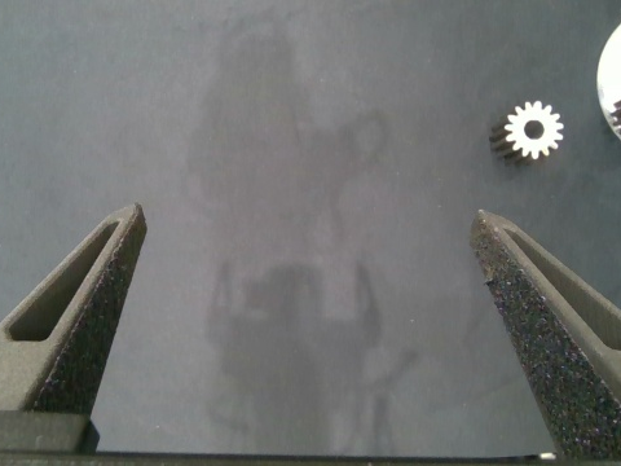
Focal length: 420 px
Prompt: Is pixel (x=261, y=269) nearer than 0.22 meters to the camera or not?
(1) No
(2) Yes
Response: 1

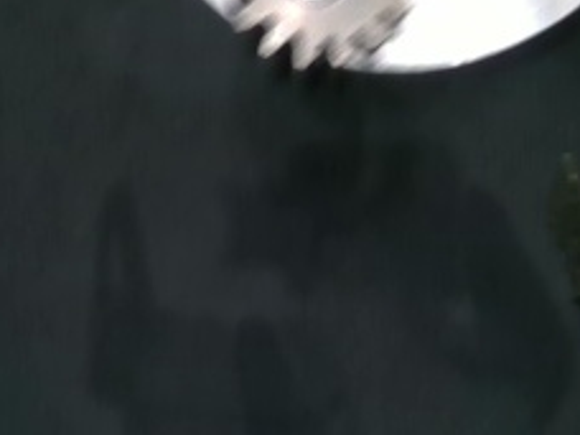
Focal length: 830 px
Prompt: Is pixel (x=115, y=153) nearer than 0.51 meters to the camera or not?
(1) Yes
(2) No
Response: 1

